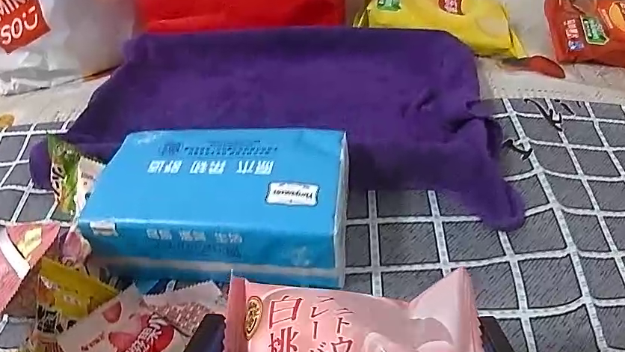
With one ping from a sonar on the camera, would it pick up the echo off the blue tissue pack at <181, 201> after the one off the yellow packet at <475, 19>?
no
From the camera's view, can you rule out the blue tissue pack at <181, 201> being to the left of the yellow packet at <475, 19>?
no
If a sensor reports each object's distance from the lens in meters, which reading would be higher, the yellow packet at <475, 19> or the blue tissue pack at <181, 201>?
the yellow packet
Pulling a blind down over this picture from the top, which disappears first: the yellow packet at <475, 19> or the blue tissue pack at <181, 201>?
the yellow packet
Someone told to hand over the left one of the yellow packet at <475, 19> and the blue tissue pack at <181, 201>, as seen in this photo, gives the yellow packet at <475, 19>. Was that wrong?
yes
